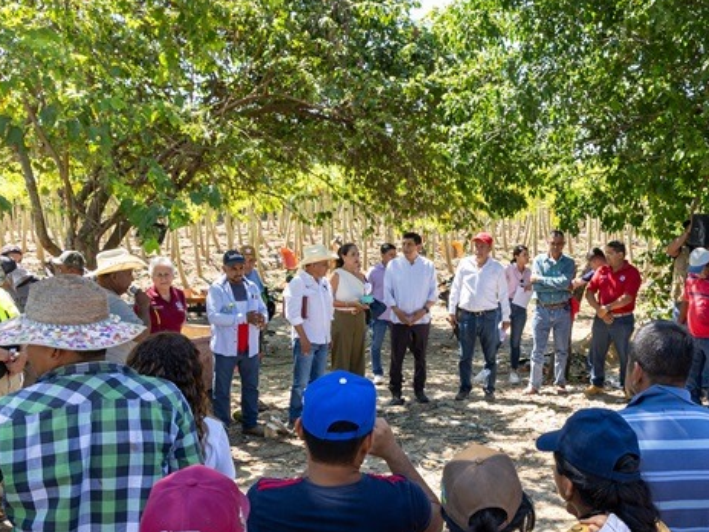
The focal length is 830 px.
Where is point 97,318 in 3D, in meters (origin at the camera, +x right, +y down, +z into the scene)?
(-0.83, 0.17, 2.81)

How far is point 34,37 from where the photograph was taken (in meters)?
4.97

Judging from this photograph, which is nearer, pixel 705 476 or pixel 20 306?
pixel 705 476

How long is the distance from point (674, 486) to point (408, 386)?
753cm

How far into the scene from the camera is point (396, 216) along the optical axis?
40.8 feet

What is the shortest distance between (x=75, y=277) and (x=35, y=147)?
280 inches

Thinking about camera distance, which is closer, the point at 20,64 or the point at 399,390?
the point at 20,64

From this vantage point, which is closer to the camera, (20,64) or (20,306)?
(20,64)

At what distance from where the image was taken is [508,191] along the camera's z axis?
11.3m

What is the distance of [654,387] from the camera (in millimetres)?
2761

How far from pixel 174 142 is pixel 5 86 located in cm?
527

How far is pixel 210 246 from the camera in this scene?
2889 centimetres

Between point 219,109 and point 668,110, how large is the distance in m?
5.69

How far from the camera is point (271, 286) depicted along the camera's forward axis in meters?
20.0

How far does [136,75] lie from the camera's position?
765 centimetres

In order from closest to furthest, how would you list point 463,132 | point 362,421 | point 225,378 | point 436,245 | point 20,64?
point 362,421 → point 20,64 → point 225,378 → point 463,132 → point 436,245

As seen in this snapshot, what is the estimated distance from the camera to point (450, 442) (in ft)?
24.9

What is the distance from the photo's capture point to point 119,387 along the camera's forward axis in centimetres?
257

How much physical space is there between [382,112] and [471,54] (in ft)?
5.25

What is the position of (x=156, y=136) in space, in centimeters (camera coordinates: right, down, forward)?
(-191, -126, 841)

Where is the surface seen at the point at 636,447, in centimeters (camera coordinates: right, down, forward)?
(71, 46, 201)

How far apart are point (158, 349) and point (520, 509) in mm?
1796

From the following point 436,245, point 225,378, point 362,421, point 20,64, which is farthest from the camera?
point 436,245
